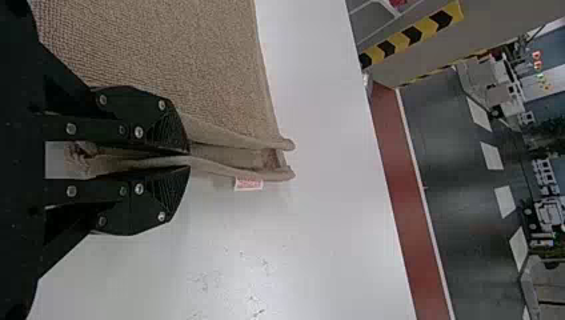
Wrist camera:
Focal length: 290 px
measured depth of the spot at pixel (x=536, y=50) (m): 9.8
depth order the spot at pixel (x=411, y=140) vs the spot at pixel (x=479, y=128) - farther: spot at pixel (x=479, y=128)
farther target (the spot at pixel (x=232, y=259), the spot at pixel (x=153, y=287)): spot at pixel (x=232, y=259)
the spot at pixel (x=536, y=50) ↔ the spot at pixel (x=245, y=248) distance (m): 13.4
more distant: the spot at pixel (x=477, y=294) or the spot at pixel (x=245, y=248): spot at pixel (x=477, y=294)
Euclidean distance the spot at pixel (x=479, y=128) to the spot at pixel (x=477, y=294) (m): 3.9
